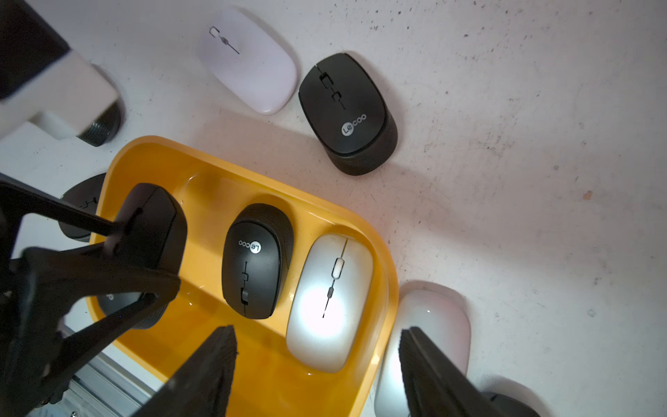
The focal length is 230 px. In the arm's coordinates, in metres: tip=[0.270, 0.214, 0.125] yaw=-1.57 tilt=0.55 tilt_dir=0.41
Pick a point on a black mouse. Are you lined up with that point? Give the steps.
Black mouse: at (344, 106)
Spot straight below the gripper: (352, 280)
Error right in the picture ~ -0.006 m
Error up in the picture ~ 0.127 m
Picture right, in the arm's axes = (cos(yaw), sin(yaw)) = (cos(-1.57), sin(-1.57)) = (0.001, -1.000)
Picture up, in the arm's axes = (-sin(yaw), cos(yaw)) = (1.000, 0.001)
Move = error right * picture right + error up * picture up = -0.006 * (0.001, -1.000) + 0.127 * (1.000, 0.001) = (0.127, 0.006) m
Target = tip + move = (0.270, 0.214) + (0.127, 0.006) = (0.397, 0.220) m
Length of the move = sqrt(0.127**2 + 0.006**2) = 0.127 m
Lined up (within 0.02 m)? 0.127 >= 0.02, so no
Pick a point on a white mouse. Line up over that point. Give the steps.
White mouse: at (239, 52)
Spot straight below the gripper: (352, 280)
Error right in the picture ~ -0.116 m
Error up in the picture ~ 0.200 m
Picture right, in the arm's axes = (cos(yaw), sin(yaw)) = (cos(-1.57), sin(-1.57)) = (0.001, -1.000)
Picture up, in the arm's axes = (-sin(yaw), cos(yaw)) = (1.000, 0.001)
Move = error right * picture right + error up * picture up = -0.116 * (0.001, -1.000) + 0.200 * (1.000, 0.001) = (0.200, 0.116) m
Target = tip + move = (0.270, 0.214) + (0.200, 0.116) = (0.470, 0.330) m
Length of the move = sqrt(0.200**2 + 0.116**2) = 0.231 m
Already lined up (within 0.02 m)? 0.231 >= 0.02, so no
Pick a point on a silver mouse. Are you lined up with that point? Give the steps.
Silver mouse: at (337, 274)
Spot straight below the gripper: (352, 280)
Error right in the picture ~ -0.013 m
Error up in the picture ~ 0.004 m
Picture right, in the arm's axes = (cos(yaw), sin(yaw)) = (cos(-1.57), sin(-1.57)) = (0.001, -1.000)
Picture up, in the arm's axes = (-sin(yaw), cos(yaw)) = (1.000, 0.001)
Move = error right * picture right + error up * picture up = -0.013 * (0.001, -1.000) + 0.004 * (1.000, 0.001) = (0.004, 0.013) m
Target = tip + move = (0.270, 0.214) + (0.004, 0.013) = (0.274, 0.227) m
Length of the move = sqrt(0.004**2 + 0.013**2) = 0.014 m
Lined up (within 0.02 m)? 0.014 < 0.02, so yes
